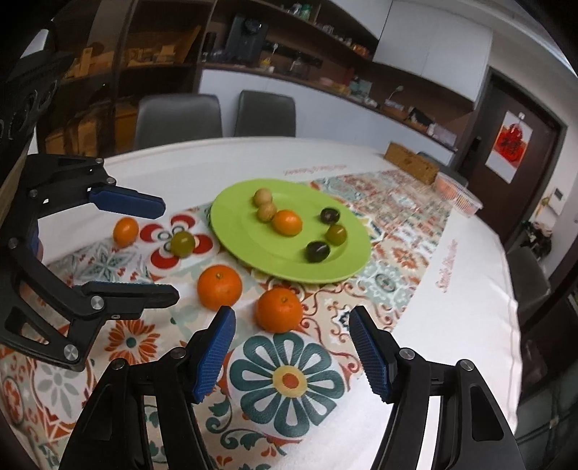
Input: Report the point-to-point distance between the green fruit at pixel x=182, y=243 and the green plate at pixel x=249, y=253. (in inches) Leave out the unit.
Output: 2.8
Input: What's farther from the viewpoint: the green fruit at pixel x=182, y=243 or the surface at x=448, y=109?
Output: surface at x=448, y=109
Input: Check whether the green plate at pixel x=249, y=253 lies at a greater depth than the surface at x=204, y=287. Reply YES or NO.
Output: YES.
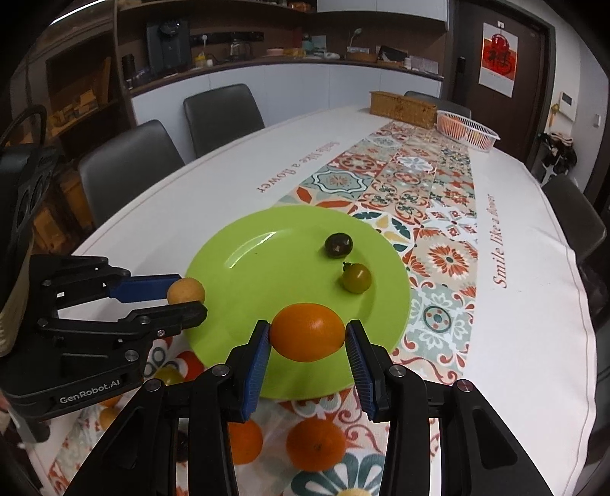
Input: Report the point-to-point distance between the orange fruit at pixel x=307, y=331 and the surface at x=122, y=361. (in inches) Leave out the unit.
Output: 3.4
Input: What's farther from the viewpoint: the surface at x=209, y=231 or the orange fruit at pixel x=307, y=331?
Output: surface at x=209, y=231
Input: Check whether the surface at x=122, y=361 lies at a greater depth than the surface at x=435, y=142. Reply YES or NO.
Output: NO.
